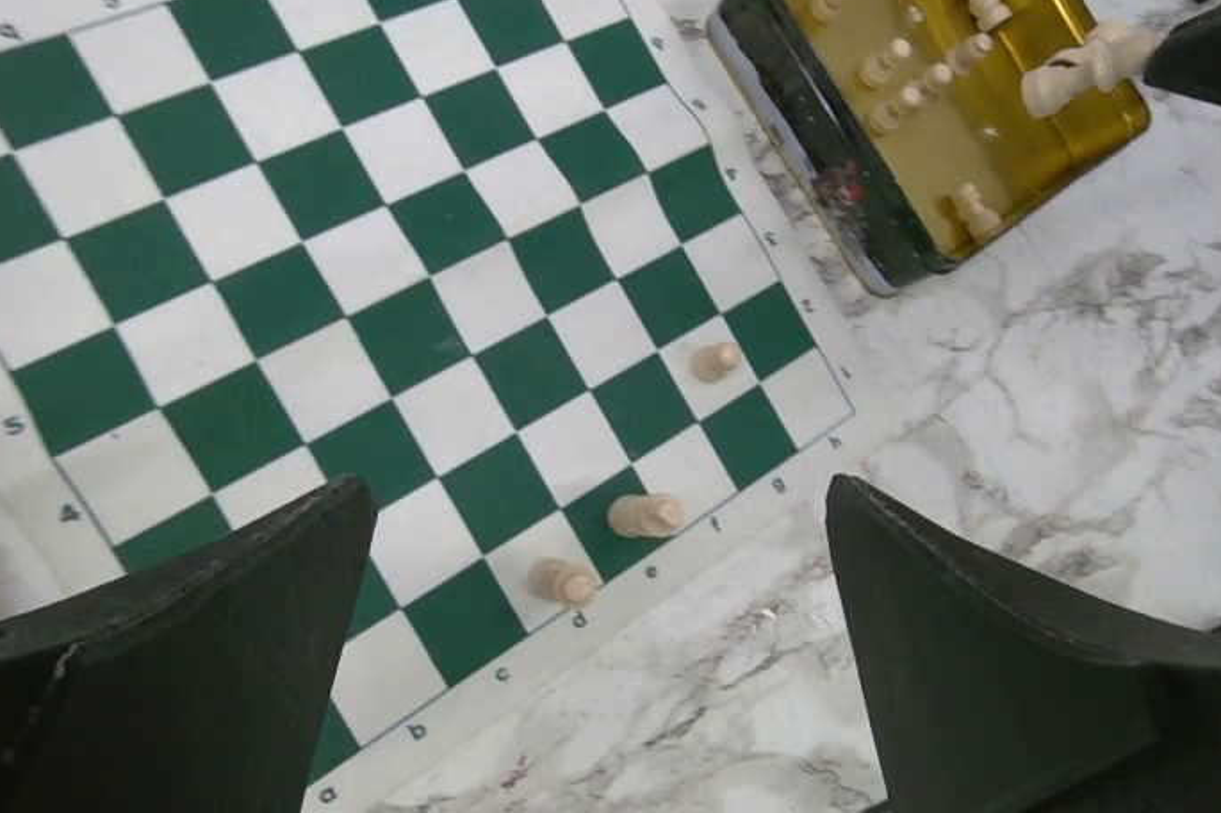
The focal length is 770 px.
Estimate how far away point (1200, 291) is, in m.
0.466
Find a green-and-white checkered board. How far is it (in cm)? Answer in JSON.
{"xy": [325, 214], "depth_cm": 31.3}
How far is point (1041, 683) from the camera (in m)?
0.072
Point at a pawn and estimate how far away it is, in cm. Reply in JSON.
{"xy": [640, 514], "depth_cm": 29.3}
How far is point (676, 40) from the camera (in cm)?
37.7
